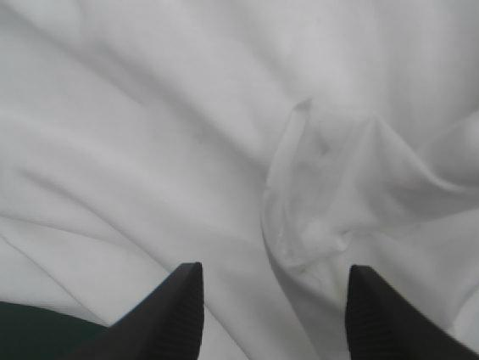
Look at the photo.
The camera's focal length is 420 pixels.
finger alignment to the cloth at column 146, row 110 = 2.2 inches left / 1.5 inches up
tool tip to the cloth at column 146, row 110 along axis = 3.1 inches
